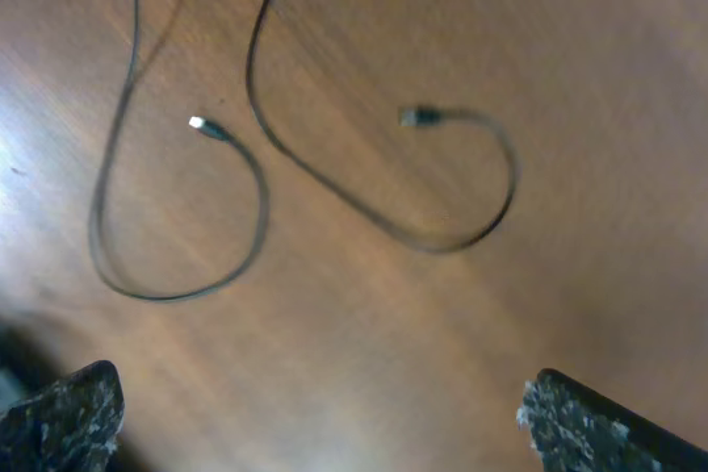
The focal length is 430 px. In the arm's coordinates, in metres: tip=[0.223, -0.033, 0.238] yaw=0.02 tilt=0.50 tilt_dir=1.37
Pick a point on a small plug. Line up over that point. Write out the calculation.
Small plug: at (419, 116)
Going straight down, the gripper lands at: (295, 289)
Error right in the picture ≈ 0.102 m
Error up in the picture ≈ 0.144 m
Picture right, in the arm's axes = (cos(yaw), sin(yaw)) = (cos(0.02), sin(0.02)) = (1.000, 0.020)
Picture up, in the arm's axes = (-sin(yaw), cos(yaw)) = (-0.020, 1.000)
Move = error right × picture right + error up × picture up = 0.102 × (1.000, 0.020) + 0.144 × (-0.020, 1.000) = (0.099, 0.146) m
Target = tip + move = (0.223, -0.033) + (0.099, 0.146) = (0.322, 0.113) m
Length of the move = √(0.099² + 0.146²) = 0.176 m
Lined up to begin with (within 0.02 m)? 0.176 ≥ 0.02, so no
